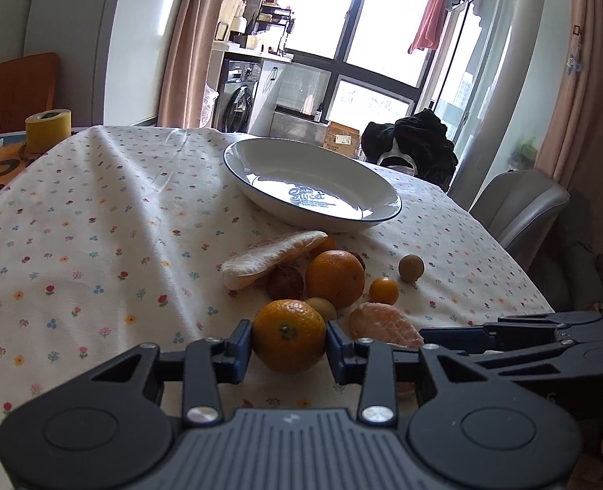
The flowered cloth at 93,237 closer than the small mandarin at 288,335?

No

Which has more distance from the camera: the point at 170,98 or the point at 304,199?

The point at 170,98

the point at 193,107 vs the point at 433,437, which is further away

The point at 193,107

